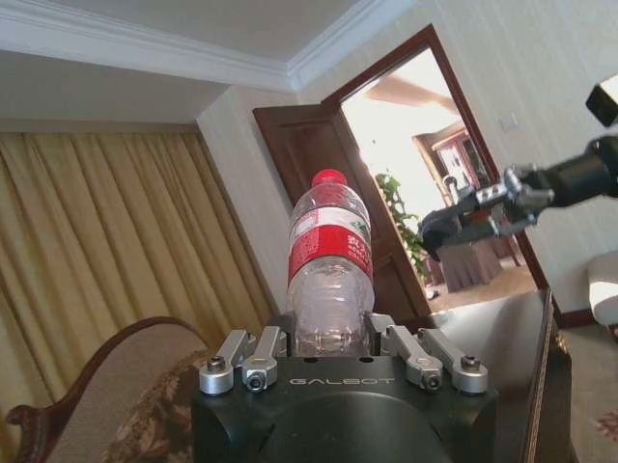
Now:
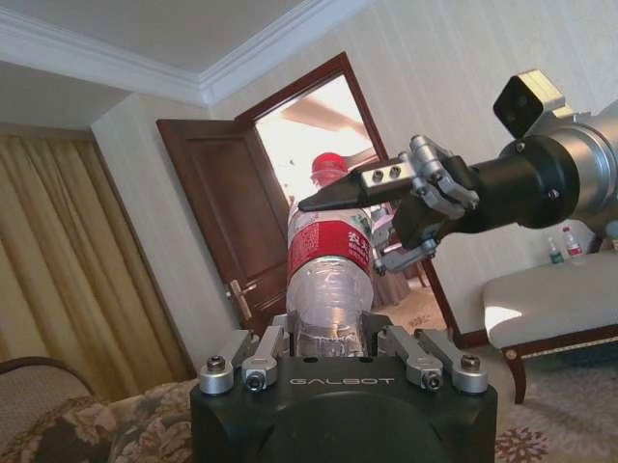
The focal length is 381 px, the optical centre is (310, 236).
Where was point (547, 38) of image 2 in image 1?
out of view
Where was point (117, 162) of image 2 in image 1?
[219, 150]
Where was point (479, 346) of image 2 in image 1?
[581, 326]
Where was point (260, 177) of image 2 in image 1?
[347, 157]
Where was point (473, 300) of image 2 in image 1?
[576, 277]
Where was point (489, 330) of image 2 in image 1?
[593, 307]
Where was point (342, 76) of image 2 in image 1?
[428, 50]
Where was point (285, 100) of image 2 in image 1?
[369, 80]
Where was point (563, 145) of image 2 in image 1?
out of view
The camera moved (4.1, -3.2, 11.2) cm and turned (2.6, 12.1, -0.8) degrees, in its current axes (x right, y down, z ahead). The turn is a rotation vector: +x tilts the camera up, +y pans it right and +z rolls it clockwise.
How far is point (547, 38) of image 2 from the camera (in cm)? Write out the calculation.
Same point in image 1: out of view, so can't triangulate
Depth by eye ≈ 202.0 cm
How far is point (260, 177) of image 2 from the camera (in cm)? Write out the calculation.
Same point in image 1: (347, 157)
Lens distortion: small
With the camera's turn undone = (347, 157) rotated by (-2.6, -12.1, 0.8) degrees = (267, 175)
Parallax in x = 267 - 260 = 7 px, too small to triangulate
Depth by eye ≈ 268.7 cm
